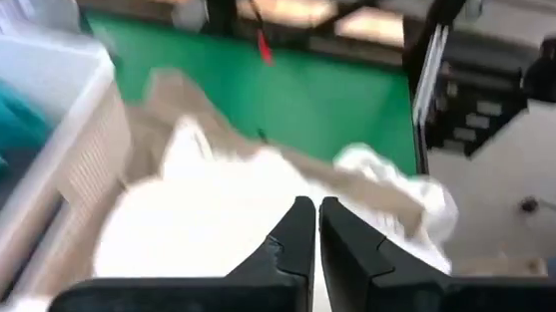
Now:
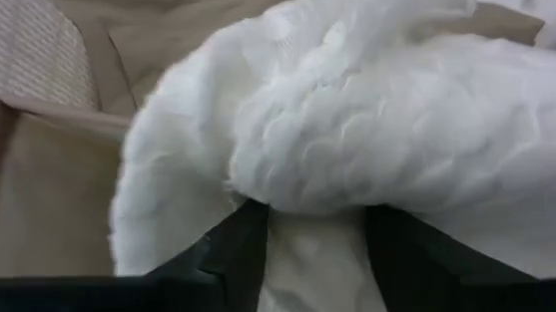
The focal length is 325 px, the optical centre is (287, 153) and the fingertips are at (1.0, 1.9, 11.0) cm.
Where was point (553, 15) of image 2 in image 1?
[433, 206]
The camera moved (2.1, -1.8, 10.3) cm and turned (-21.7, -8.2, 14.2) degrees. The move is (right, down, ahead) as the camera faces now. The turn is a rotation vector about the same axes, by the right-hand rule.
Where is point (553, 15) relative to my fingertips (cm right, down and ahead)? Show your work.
Match in image 1: (433, 206)
Lens distortion: small
With the camera's turn undone = (433, 206) rotated by (21.7, 8.2, -14.2) degrees = (493, 33)
Parallax in x = 493 − 553 = -60 px
Pixels from centre = 493 − 287 = 206 px
Depth = (focal length × move right − pixels from centre × move ahead) ÷ parallax = (325 × 2.1 − 206 × 10.3) ÷ (-60) = (682.5 − 2121.8) ÷ (-60) = -1439.3 ÷ (-60) = 24.0 cm
Right of the camera ≈ 20.0 cm
Down from the camera ≈ -10.4 cm
From the fingertips = (right, down, depth) − fingertips = (20.0, -10.4, 24.0) − (1.0, 1.9, 11.0) = (19.0, -12.3, 13.0) cm
Between the fingers? no
